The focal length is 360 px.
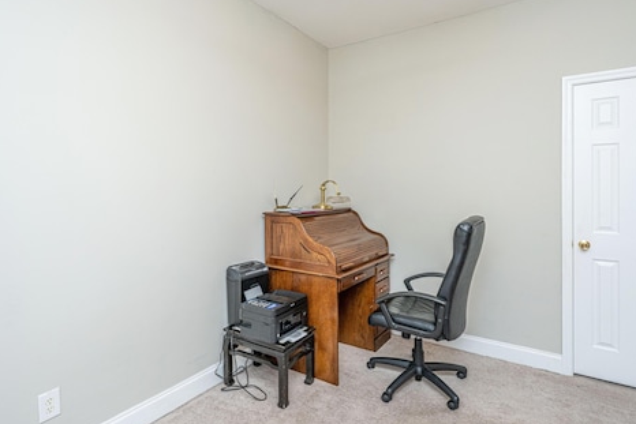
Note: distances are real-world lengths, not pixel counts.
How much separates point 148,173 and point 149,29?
81 cm

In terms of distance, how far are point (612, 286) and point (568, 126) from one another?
44.8 inches

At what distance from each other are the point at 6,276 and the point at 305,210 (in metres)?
1.85

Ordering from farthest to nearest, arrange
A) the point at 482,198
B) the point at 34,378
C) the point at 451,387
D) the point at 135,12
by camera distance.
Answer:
the point at 482,198
the point at 451,387
the point at 135,12
the point at 34,378

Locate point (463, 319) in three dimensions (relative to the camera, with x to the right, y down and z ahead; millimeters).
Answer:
(921, 683, 2321)

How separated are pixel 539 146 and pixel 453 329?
1.50 meters

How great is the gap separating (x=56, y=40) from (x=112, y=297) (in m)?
1.25

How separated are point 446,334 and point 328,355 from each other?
2.57 ft

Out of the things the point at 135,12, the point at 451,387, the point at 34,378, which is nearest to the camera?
the point at 34,378

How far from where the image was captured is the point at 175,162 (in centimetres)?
217

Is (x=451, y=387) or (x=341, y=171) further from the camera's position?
(x=341, y=171)

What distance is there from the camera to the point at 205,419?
6.77 feet

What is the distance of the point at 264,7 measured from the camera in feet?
9.07

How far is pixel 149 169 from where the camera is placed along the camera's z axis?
2029 millimetres

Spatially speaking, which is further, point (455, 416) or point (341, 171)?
point (341, 171)

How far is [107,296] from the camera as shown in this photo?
72.5 inches

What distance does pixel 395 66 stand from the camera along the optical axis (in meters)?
3.23

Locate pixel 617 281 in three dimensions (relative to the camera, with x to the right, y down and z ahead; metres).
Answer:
(2.01, 0.47, 2.46)

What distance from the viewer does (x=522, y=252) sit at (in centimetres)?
275

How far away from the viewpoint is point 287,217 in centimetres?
266

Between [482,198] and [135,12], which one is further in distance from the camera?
[482,198]

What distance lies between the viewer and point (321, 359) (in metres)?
2.48

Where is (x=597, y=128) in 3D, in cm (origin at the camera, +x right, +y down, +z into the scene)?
(190, -57, 248)
